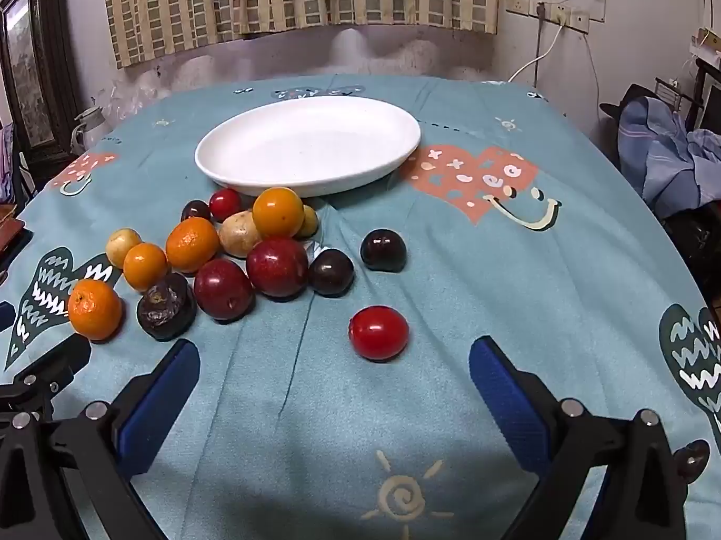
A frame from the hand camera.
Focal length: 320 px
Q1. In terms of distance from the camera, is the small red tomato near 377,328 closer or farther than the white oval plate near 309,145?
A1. closer

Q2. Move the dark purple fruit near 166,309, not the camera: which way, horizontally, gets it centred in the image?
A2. right

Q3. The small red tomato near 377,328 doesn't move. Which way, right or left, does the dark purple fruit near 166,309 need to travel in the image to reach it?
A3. right

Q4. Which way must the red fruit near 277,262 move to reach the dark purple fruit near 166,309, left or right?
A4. left

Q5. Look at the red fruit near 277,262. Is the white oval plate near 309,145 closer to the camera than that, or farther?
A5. farther

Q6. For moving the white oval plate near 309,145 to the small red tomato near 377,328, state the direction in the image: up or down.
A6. down

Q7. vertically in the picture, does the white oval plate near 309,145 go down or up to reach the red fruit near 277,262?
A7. down

